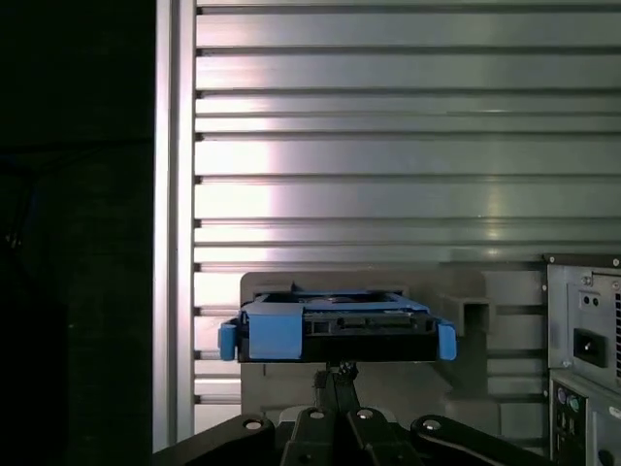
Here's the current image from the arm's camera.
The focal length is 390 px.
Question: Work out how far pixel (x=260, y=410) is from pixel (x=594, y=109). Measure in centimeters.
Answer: Approx. 40.6 centimeters.

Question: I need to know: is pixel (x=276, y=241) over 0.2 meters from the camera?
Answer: Yes.

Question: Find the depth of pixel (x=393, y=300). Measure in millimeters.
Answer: Approx. 260 millimeters.

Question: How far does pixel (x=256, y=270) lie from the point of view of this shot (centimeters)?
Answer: Approx. 34.7 centimeters.

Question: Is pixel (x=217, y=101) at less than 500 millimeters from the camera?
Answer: Yes.

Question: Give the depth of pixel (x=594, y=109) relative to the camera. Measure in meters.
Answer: Approx. 0.349 meters.

